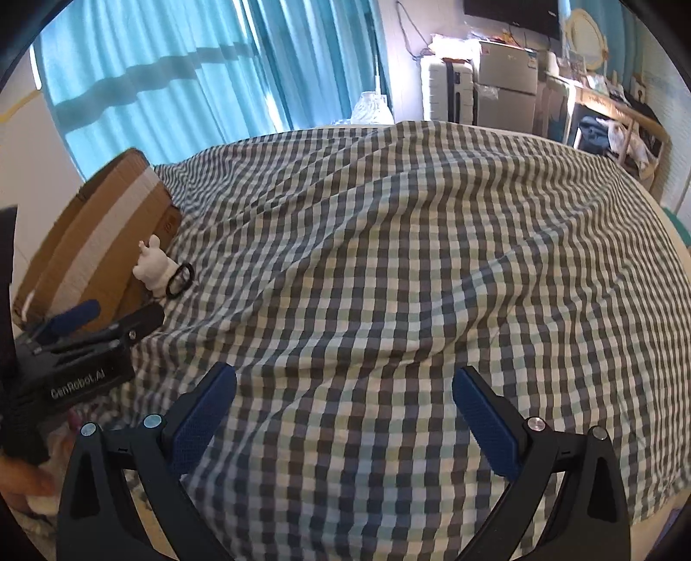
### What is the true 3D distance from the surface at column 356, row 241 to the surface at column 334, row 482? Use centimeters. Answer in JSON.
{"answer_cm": 20.4}

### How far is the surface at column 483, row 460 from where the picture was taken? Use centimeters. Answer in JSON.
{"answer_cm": 13.3}

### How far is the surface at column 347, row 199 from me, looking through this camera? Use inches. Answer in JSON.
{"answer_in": 10.7}

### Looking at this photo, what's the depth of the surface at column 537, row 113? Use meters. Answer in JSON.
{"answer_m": 1.092}

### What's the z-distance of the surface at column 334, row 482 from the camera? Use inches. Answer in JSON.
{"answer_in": 5.7}

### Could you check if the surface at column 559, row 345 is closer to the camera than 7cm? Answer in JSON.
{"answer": false}

